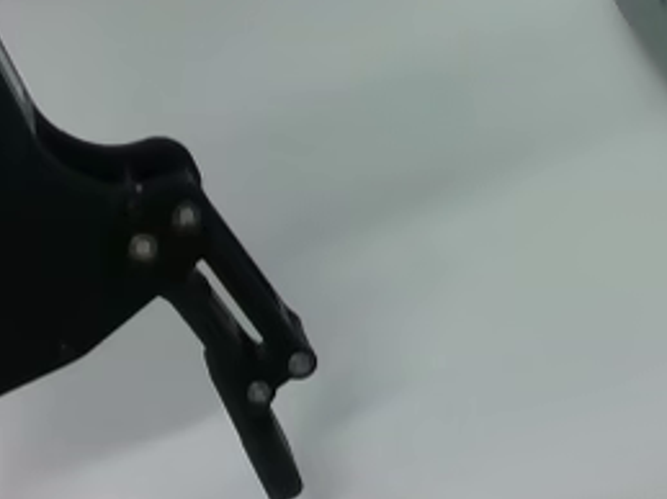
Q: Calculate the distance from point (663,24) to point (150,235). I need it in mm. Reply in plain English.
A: The actual distance between point (663,24) and point (150,235) is close to 185 mm.
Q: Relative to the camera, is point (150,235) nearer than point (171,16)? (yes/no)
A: yes
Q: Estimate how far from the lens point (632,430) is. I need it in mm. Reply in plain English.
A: Measured from the camera, point (632,430) is 347 mm away.
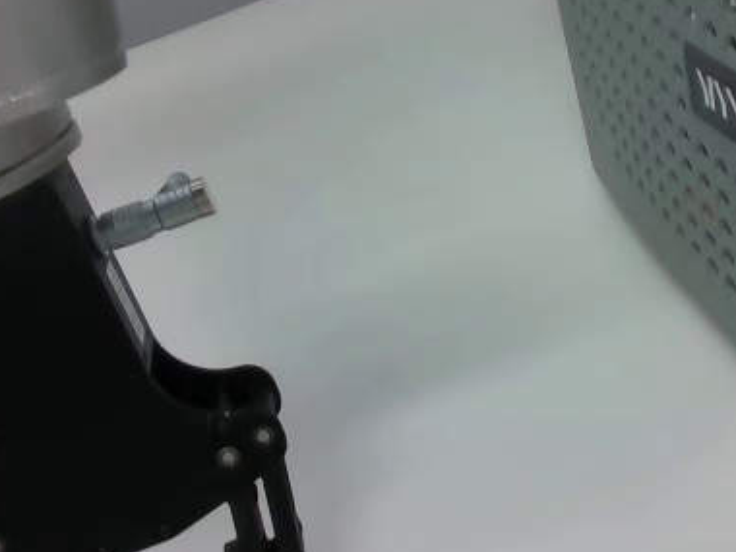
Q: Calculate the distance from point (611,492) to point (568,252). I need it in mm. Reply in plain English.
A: The actual distance between point (611,492) and point (568,252) is close to 118 mm.
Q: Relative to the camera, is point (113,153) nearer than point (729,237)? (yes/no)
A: no
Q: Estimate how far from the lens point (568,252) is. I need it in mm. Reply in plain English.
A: Measured from the camera, point (568,252) is 437 mm away.
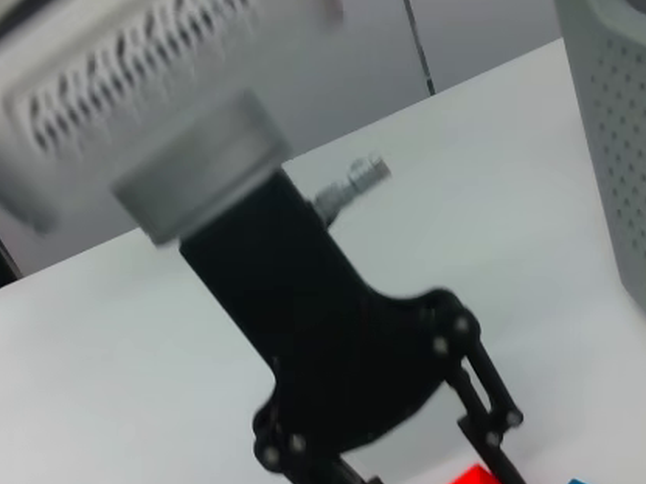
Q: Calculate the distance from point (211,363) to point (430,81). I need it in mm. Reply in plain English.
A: The actual distance between point (211,363) and point (430,81) is close to 378 mm.
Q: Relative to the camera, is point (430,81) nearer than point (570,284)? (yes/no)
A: no
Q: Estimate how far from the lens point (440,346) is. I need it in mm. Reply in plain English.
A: Measured from the camera, point (440,346) is 299 mm away.
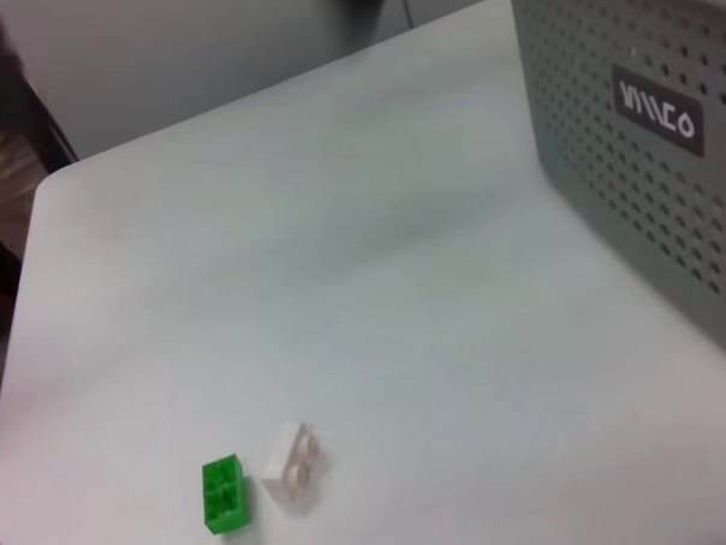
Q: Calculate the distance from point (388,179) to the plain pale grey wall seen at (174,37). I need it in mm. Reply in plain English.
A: The actual distance between point (388,179) and the plain pale grey wall seen at (174,37) is close to 362 mm.
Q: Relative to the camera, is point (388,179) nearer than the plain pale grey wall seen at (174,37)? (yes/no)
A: yes
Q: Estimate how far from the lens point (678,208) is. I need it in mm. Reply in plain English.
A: Measured from the camera, point (678,208) is 295 mm away.
